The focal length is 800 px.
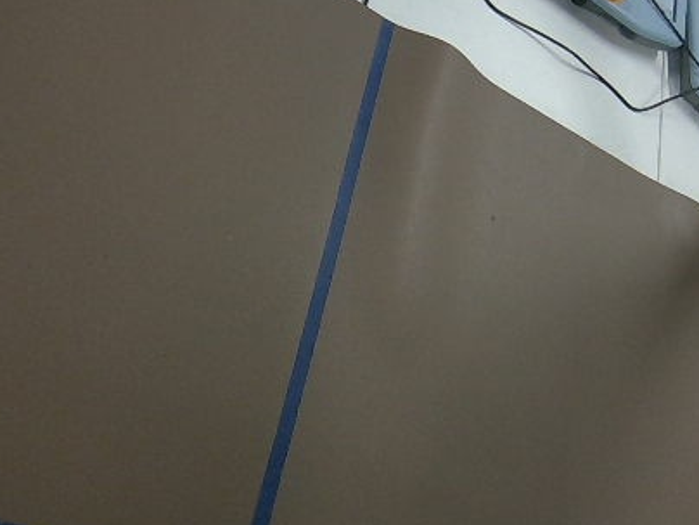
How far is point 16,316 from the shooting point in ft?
1.34

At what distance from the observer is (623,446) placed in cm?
59.2

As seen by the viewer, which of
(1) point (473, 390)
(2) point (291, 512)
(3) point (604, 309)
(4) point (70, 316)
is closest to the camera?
(4) point (70, 316)

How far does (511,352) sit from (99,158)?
300 mm

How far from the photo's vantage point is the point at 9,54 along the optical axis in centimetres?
44.4

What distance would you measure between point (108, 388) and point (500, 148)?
344 millimetres

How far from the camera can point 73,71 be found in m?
0.46

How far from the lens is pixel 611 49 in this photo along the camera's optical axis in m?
0.90

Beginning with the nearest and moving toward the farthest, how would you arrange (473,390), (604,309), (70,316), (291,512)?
(70,316)
(291,512)
(473,390)
(604,309)

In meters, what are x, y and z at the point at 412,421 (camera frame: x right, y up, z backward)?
(0.040, -0.100, -0.507)

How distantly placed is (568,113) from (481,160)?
27.7 centimetres

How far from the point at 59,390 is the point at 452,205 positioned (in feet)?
0.96

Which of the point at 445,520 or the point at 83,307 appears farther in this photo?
the point at 445,520

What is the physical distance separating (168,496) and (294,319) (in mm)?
123

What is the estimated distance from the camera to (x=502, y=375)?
0.55m

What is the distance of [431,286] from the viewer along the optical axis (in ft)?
1.78

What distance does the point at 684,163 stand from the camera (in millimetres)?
908

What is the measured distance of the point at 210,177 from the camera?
48.4 centimetres

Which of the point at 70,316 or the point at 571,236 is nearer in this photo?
the point at 70,316

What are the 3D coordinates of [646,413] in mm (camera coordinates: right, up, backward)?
(229, -116, -613)

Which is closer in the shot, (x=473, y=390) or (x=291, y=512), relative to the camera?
(x=291, y=512)

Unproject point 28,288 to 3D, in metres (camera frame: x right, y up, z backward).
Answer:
(-0.162, -0.013, -0.416)

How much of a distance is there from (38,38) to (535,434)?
40.0cm
